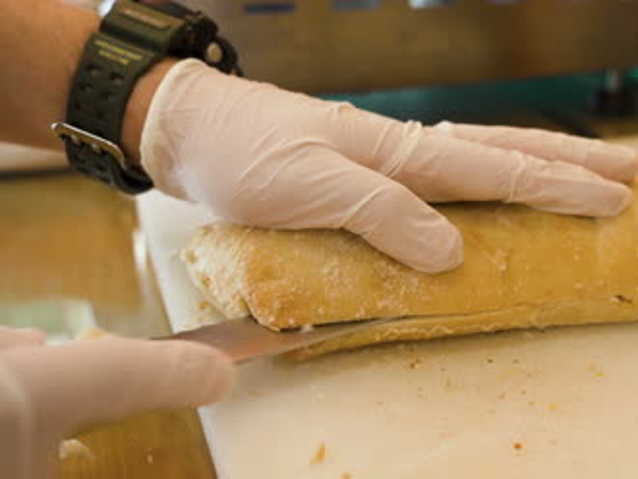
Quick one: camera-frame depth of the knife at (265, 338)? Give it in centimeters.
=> 41.2 centimeters.
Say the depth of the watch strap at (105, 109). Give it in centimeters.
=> 44.1 centimeters.
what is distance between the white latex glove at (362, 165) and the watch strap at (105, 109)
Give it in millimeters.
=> 97 millimeters.
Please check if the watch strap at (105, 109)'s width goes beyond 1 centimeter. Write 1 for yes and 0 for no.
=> 1
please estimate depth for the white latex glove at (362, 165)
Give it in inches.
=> 17.2 inches.
